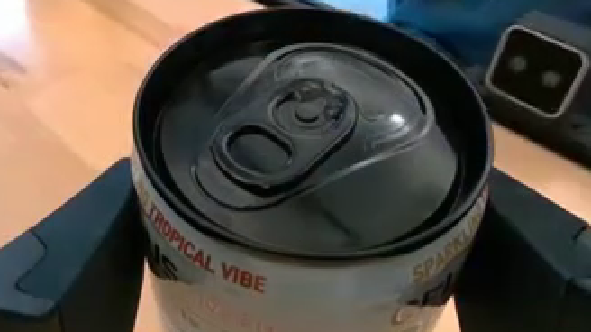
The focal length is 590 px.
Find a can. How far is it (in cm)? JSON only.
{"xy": [310, 121], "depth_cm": 9.4}
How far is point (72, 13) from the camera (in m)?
0.436
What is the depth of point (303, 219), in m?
0.081
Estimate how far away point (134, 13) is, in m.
0.435
